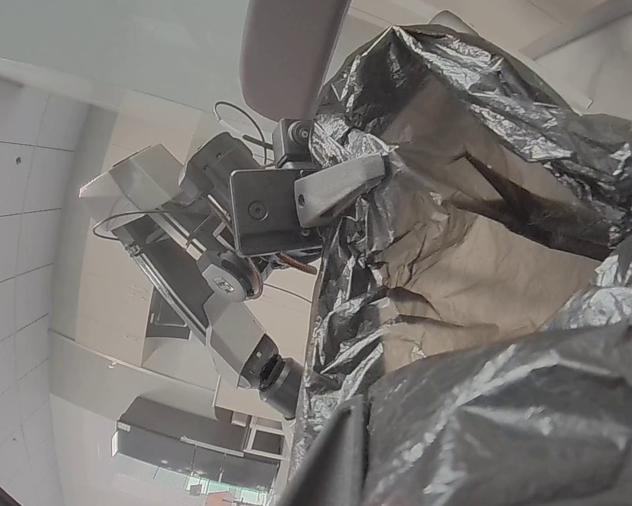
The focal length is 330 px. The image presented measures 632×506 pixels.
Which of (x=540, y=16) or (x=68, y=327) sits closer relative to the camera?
(x=540, y=16)

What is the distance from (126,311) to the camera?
2.812 meters

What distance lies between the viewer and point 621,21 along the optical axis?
1.486ft

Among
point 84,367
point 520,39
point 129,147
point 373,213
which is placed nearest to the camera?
point 373,213

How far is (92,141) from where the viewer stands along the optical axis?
2.601m

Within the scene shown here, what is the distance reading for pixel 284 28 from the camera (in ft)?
1.943

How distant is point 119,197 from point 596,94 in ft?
3.079

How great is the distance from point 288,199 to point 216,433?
3522mm

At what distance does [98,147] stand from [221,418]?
2.808m

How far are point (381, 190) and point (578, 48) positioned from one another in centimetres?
96.5

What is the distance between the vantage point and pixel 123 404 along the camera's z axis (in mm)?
3100

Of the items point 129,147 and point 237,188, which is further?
point 129,147

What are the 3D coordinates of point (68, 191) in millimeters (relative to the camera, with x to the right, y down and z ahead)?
(-2347, -533, 2675)

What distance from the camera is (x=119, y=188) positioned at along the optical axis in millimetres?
312

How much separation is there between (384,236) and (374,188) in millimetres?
23

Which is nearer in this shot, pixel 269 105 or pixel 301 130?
pixel 301 130

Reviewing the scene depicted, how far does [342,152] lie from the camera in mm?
167

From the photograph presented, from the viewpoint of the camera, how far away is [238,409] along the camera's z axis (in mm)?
2837

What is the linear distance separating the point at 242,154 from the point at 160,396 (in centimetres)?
359.3

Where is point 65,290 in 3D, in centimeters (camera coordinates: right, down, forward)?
(-244.2, 38.0, 279.0)

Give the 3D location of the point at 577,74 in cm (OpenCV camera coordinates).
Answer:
(66.8, -46.3, 60.7)

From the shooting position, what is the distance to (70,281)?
9.101ft

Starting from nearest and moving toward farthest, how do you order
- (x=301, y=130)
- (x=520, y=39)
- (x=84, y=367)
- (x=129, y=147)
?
(x=301, y=130) < (x=520, y=39) < (x=129, y=147) < (x=84, y=367)
